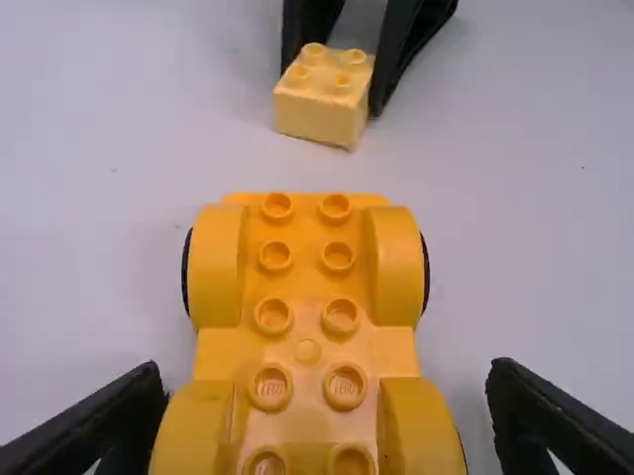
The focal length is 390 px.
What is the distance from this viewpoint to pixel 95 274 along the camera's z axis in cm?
11.9

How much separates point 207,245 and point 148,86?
11.8cm

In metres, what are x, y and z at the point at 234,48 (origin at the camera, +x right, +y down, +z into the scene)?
(-0.045, -0.094, 0.188)

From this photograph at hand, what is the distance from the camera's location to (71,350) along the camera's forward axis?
106 millimetres

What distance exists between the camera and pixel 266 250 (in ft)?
0.326

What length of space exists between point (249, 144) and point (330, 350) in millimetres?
96

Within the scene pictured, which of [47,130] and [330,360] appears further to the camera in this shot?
[47,130]

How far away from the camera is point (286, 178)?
145 millimetres

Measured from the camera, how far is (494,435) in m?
0.101

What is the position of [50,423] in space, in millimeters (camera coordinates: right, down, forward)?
(-46, 31, 64)

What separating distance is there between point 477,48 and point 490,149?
0.252 feet

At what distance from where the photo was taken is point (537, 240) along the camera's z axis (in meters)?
0.137

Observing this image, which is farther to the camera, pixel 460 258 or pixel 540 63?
pixel 540 63

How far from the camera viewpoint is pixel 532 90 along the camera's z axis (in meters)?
0.186

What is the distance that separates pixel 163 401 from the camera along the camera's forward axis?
0.096m

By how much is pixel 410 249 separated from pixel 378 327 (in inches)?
0.78

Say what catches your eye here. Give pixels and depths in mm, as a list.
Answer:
- yellow chassis (308,317): 92 mm

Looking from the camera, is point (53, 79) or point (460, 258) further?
point (53, 79)
